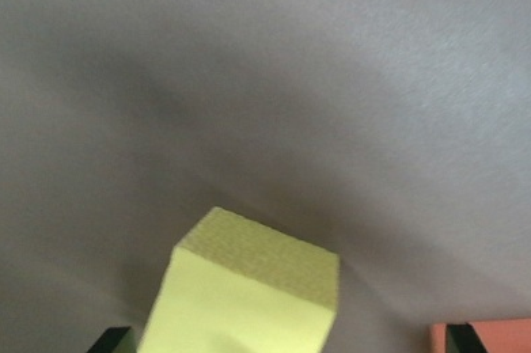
1. Check whether the yellow block at pixel [243, 349] lies right of the TCP.
No.
2. At what distance from the camera does the yellow block at pixel [243, 349] appear (centimeters)? No need to be exact. Number only.
17
